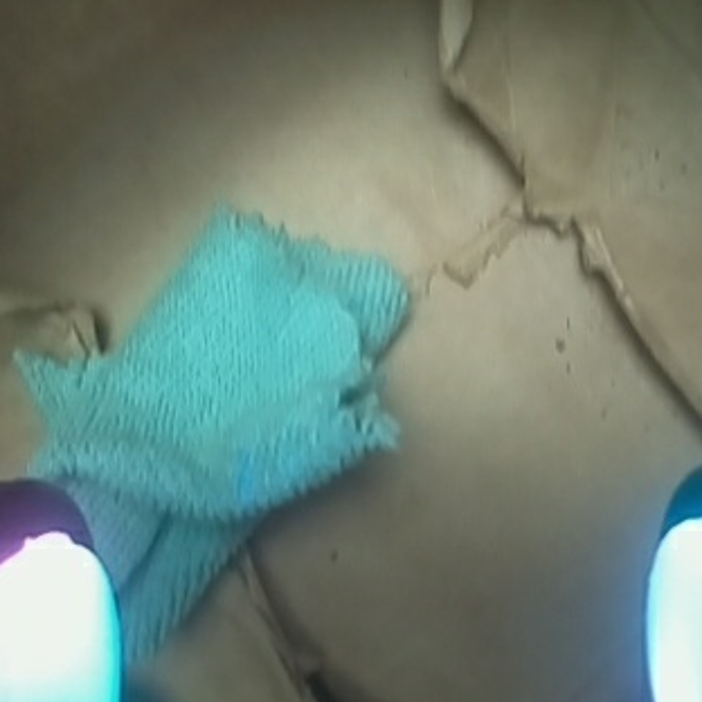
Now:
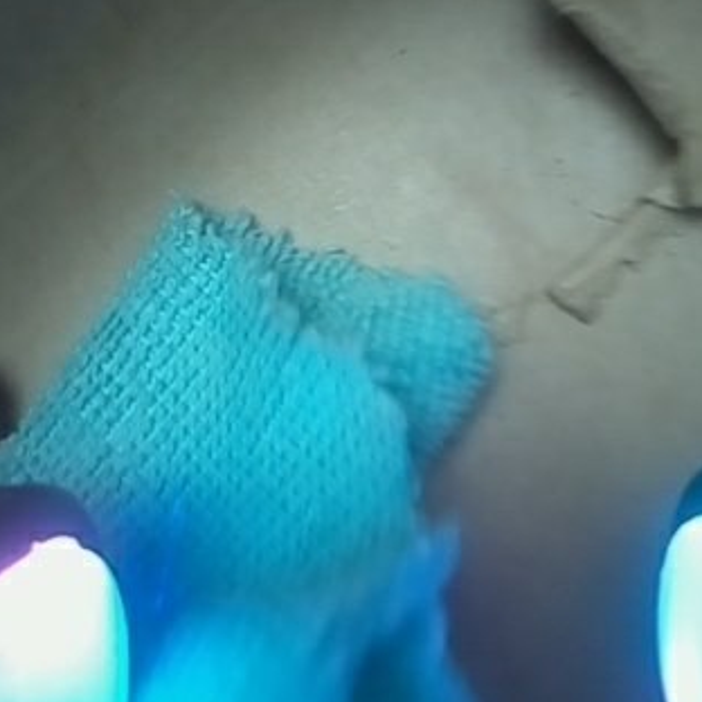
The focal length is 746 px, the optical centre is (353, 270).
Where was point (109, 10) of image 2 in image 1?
[168, 75]
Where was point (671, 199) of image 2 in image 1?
[520, 213]
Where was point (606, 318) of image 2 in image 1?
[478, 284]
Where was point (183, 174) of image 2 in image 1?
[215, 185]
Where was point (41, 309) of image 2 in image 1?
[121, 270]
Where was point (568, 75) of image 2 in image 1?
[463, 131]
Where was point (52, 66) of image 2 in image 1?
[130, 111]
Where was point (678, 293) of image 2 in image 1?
[523, 269]
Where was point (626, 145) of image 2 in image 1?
[496, 177]
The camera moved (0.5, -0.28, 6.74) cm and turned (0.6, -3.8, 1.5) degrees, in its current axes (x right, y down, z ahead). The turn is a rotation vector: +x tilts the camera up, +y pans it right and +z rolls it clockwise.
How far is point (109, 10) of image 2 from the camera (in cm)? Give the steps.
Same point in image 1: (168, 75)
Lens distortion: small
Corrected for the turn = (168, 75) rotated by (-0.6, 3.8, -1.5) degrees = (215, 90)
Shift in x = 215 − 109 = 106 px
Pixels from centre = 215 − 353 = -138 px
Depth = (focal length × move right − pixels from centre × move ahead) ÷ shift = (746 × 0.5 − (-138) × 6.74) ÷ 106 = (373 − (-930.12)) ÷ 106 = 1303.12 ÷ 106 = 12.3 cm
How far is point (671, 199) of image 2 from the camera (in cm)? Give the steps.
Same point in image 1: (520, 213)
Lens distortion: small
Corrected for the turn = (520, 213) rotated by (-0.6, 3.8, -1.5) degrees = (571, 215)
Shift in x = 571 − 671 = -100 px
Pixels from centre = 571 − 353 = 218 px
Depth = (focal length × move right − pixels from centre × move ahead) ÷ shift = (746 × 0.5 − 218 × 6.74) ÷ (-100) = (373 − 1469.32) ÷ (-100) = -1096.32 ÷ (-100) = 11.0 cm
